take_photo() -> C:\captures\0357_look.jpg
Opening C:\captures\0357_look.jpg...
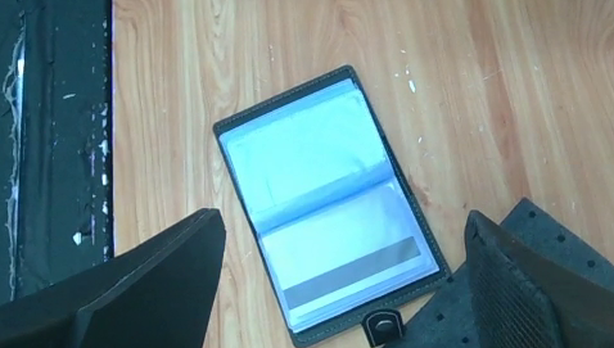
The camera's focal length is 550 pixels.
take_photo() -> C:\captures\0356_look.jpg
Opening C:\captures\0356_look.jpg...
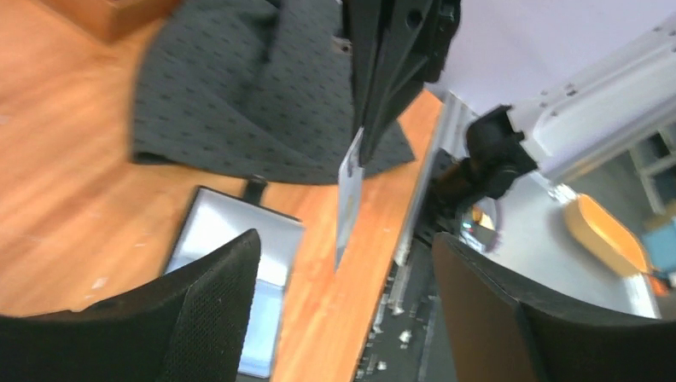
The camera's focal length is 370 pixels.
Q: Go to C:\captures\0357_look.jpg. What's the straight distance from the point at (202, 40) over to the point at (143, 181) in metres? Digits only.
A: 0.109
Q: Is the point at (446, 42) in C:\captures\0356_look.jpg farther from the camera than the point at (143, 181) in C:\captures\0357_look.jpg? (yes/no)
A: no
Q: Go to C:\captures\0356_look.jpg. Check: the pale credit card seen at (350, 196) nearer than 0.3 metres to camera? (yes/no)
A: yes
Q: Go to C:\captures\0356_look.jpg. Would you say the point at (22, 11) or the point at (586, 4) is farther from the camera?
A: point at (586, 4)
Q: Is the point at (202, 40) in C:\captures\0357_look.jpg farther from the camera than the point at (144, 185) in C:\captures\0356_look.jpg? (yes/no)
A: yes
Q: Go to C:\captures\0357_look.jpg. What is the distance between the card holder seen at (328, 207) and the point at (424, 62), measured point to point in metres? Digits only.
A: 0.120
